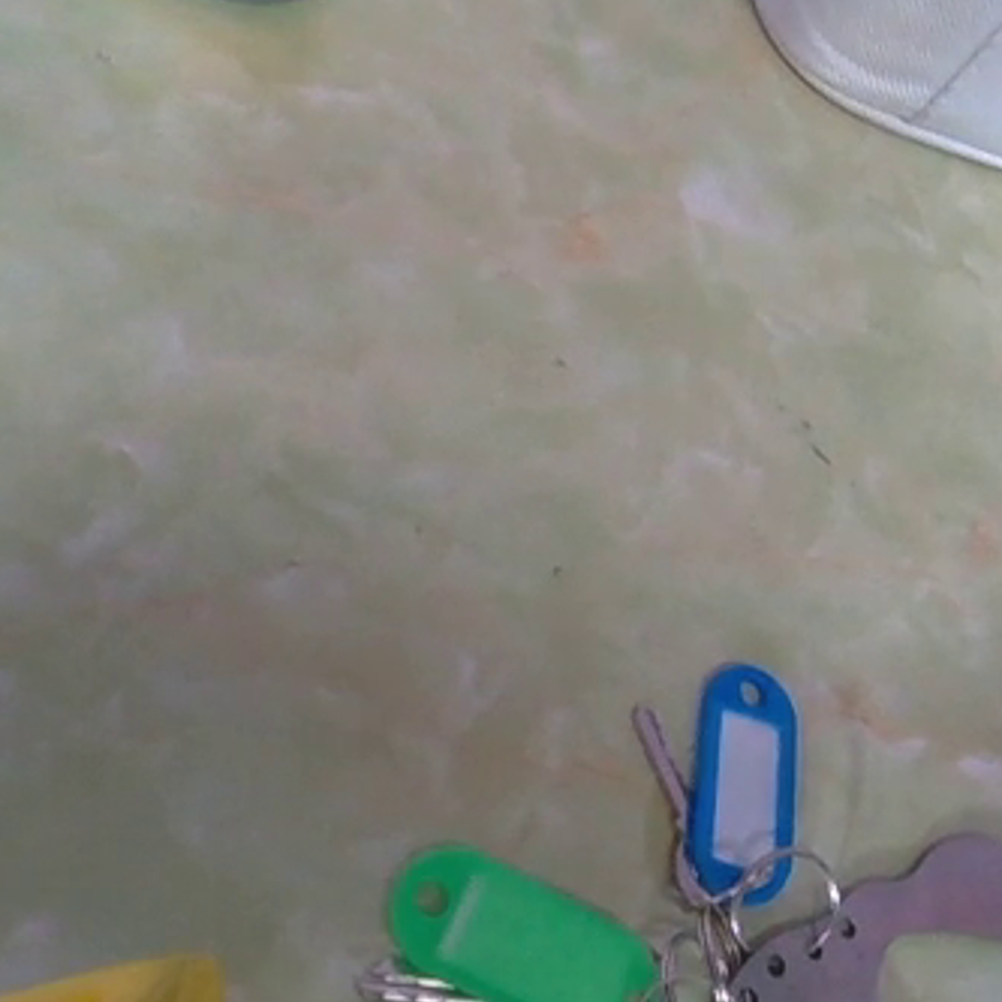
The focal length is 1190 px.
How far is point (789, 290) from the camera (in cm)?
29.3
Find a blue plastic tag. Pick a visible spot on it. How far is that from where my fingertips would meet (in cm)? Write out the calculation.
Where the fingertips would meet: pixel (660, 943), depth ≈ 9.5 cm
Blue plastic tag: pixel (738, 822), depth ≈ 22.7 cm
Ahead = object depth - fingertip depth = 22.7 - 9.5 = 13.2 cm
Right of the fingertips ≈ 1.6 cm
Down from the fingertips ≈ 1.8 cm
Total distance = √(ahead² + right² + down²) = √(13.2² + 1.6² + 1.8²) = 13.4 cm
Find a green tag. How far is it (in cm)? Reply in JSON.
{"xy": [476, 922], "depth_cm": 19.4}
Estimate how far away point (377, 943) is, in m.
0.192
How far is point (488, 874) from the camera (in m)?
0.198
